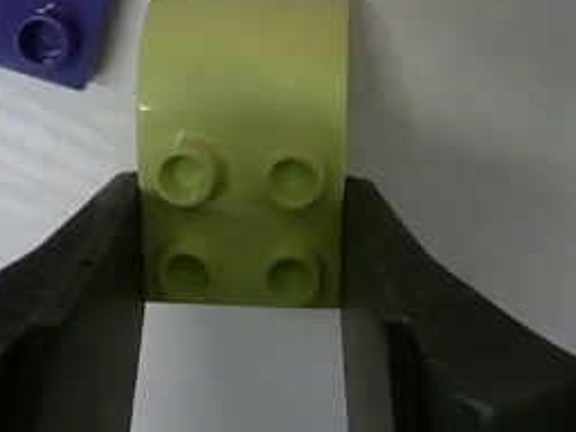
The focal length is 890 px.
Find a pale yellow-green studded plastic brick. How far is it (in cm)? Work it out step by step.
Position in the image: (241, 68)
Edges: (138, 147), (345, 147)
Apparent size = 345 - 138 = 207 px
Real size ~ 3.1 cm
Distance from the camera = focal length * real size / apparent size = 890 * 3.1 / 207 = 13.3 cm
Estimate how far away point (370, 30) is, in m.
0.150
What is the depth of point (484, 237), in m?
0.159
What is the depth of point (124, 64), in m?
0.153
